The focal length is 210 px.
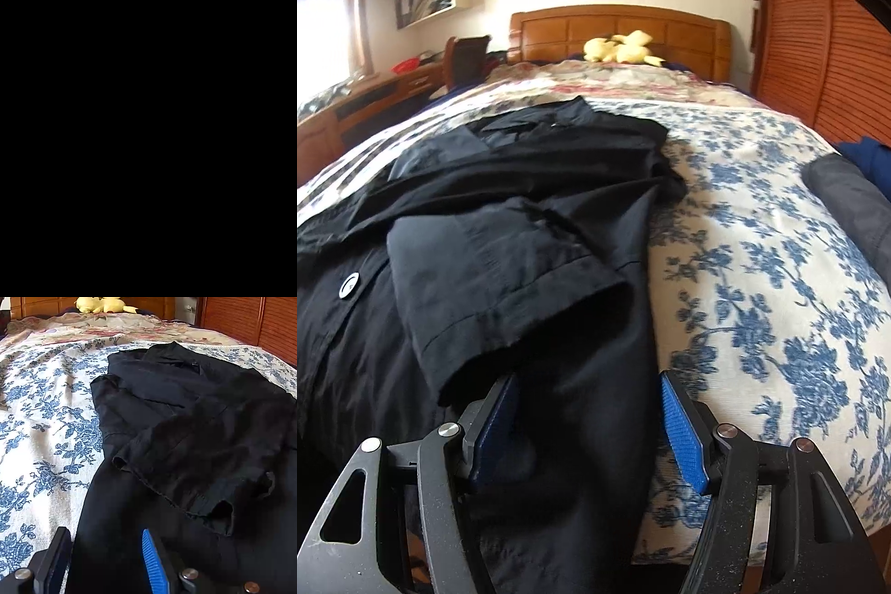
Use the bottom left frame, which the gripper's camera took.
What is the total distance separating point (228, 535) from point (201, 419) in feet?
0.391

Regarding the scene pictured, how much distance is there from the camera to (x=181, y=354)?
1.885ft

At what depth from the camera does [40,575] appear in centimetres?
6.2

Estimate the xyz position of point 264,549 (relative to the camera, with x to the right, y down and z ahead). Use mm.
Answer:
(87, 68, 124)

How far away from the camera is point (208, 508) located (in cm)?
13.0

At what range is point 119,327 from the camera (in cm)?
122.0

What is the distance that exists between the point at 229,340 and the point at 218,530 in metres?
1.058

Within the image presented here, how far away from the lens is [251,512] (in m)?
0.147

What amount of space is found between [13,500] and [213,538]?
0.143 meters

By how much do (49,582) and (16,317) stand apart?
197.9 centimetres

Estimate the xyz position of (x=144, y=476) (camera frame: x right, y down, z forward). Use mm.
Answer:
(-2, 21, 143)

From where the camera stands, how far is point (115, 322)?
130.6cm

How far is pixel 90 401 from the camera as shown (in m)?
0.299

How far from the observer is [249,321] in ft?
3.615

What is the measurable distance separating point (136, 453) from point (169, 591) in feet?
0.327

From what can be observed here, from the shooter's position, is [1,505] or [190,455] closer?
[1,505]

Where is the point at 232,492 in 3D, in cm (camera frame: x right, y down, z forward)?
(5.5, 2.8, 12.8)

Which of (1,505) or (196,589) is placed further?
(1,505)

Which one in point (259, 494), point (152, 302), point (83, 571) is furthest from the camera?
point (152, 302)

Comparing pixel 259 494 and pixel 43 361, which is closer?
pixel 259 494

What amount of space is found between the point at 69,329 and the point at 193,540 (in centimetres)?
123.5

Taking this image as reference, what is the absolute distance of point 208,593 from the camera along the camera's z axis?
0.061 metres

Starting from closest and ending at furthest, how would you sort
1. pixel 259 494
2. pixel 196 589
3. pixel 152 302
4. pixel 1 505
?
1. pixel 196 589
2. pixel 1 505
3. pixel 259 494
4. pixel 152 302
